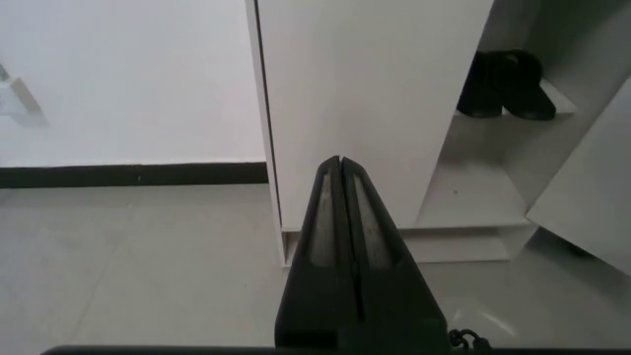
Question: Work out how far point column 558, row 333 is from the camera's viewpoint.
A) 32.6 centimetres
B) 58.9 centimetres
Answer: B

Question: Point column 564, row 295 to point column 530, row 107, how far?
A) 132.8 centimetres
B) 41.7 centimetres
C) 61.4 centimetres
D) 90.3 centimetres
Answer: B

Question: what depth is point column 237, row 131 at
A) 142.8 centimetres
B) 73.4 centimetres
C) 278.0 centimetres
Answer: B

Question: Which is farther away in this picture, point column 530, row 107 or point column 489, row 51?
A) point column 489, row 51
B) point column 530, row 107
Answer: A

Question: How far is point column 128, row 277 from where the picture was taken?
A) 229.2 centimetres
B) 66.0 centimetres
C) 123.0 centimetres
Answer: B

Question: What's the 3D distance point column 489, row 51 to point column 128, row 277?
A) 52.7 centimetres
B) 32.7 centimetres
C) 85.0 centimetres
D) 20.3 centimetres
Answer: C

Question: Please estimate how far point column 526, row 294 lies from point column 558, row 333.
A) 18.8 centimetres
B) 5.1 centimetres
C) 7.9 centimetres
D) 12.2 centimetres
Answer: C

